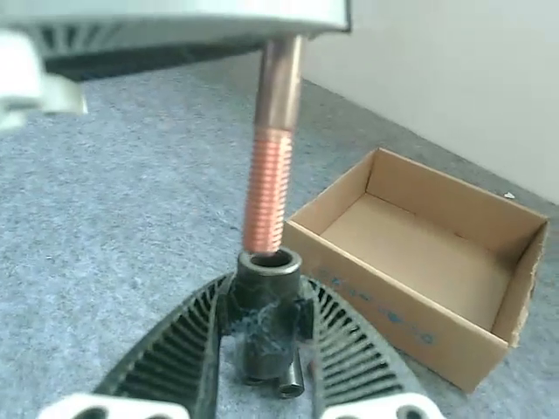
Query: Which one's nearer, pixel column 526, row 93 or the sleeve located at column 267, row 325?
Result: The sleeve located at column 267, row 325.
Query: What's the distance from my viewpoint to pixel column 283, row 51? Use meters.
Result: Somewhere near 0.088 m.
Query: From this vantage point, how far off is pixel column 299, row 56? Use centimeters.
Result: Somewhere near 9.0 cm.
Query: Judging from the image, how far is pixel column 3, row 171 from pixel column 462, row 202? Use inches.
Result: Best guess: 16.6 in.
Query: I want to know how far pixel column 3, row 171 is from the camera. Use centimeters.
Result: Maybe 37.4 cm.
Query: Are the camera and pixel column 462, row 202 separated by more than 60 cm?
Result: nope
